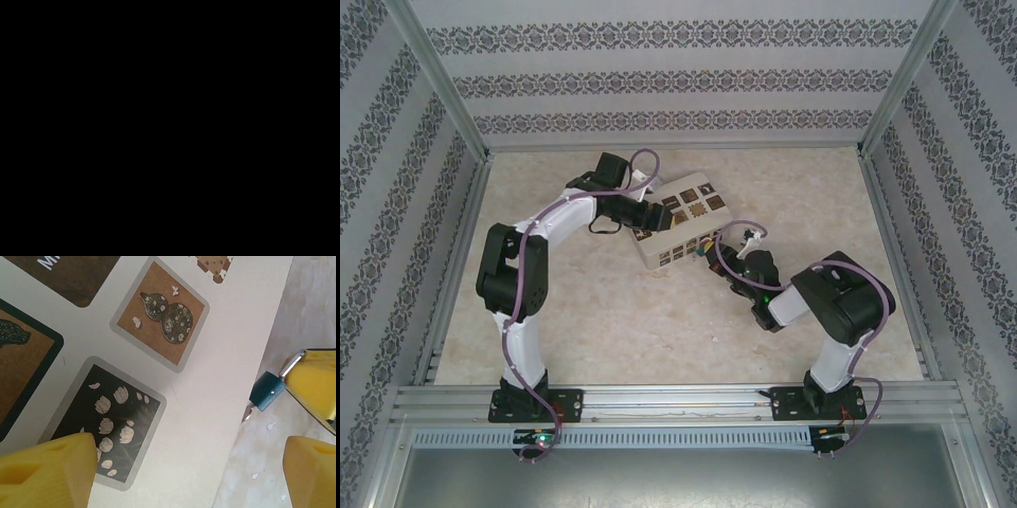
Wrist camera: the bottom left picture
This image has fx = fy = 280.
The depth of the white box at pixel (x=248, y=311) is 15.4 cm.
Centering the tool tip on the white box at pixel (x=248, y=311) calls for a sideways translation of 3.3 cm right.
Pointing the TCP at the white box at pixel (x=248, y=311) means moving it in the image up.
